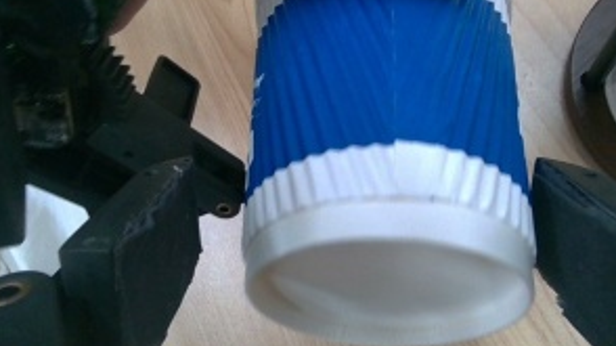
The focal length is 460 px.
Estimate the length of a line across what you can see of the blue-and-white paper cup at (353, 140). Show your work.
Real size ~ 5.5 cm
Opposite edges: (251, 151), (518, 123)
Size in pixels = sqrt((518 - 251)**2 + (151 - 123)**2) = 268 px
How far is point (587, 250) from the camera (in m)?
0.087
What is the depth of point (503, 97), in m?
0.093
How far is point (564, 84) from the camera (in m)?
0.188
